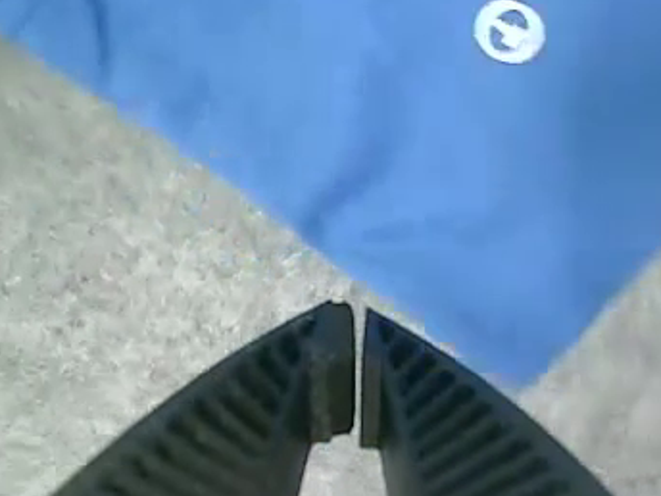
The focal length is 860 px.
Compare the depth of the point at <95, 77> and the point at <4, 147>. Which is farther? the point at <4, 147>
Work out how far the point at <12, 10> is from the camera's viewpoint. Answer in m. around 0.171m
Does the point at <660, 68> sit beyond the 0.4m mark from the camera? nope
How far off is the point at <181, 58> from the point at <366, 239>? Answer in m. around 0.056m
What depth does the camera see the point at <433, 10> at? Answer in m. around 0.178m
At what distance from the camera does the point at <181, 58> appear? Answer in m. around 0.179m
What's the z-distance of the point at <366, 239> from the camera? Answer in m. around 0.197m
